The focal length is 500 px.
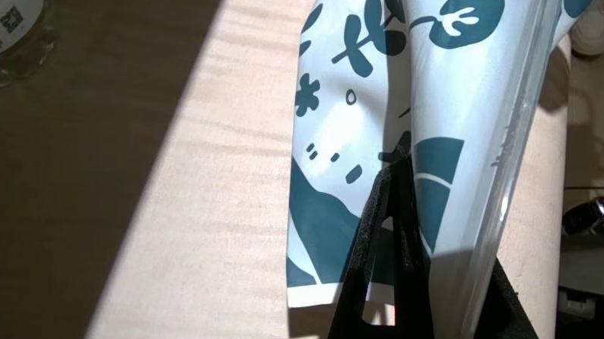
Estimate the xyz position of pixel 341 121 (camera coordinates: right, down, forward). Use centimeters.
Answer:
(1.1, -1.3, 13.8)

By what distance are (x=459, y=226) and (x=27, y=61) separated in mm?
239

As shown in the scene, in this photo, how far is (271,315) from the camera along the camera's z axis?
0.22 m

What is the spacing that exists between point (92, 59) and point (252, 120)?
0.09 meters

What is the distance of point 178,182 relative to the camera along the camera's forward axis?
0.24m

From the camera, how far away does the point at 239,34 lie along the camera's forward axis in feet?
0.90

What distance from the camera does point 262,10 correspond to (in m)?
0.28

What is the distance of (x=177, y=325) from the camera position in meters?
0.21

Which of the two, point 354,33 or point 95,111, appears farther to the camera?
point 95,111

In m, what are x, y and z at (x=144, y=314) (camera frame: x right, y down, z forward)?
(-0.065, 0.061, 0.216)

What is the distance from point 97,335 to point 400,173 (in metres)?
0.16

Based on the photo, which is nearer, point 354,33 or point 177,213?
point 354,33

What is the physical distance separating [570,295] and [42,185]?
0.80 metres

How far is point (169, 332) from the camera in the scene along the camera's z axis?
0.21 meters

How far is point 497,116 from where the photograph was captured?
77 millimetres

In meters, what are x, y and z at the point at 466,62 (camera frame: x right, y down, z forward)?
(0.029, -0.019, 0.086)

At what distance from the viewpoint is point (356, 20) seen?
141 millimetres

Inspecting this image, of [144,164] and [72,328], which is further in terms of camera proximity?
[144,164]

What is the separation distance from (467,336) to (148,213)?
18.9 cm

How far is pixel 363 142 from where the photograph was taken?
0.438ft

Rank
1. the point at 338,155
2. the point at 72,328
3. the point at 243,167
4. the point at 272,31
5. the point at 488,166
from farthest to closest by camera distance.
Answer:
the point at 272,31, the point at 243,167, the point at 72,328, the point at 338,155, the point at 488,166

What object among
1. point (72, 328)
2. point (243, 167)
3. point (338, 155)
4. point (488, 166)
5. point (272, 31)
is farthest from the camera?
point (272, 31)

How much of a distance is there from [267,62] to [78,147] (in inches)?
3.90
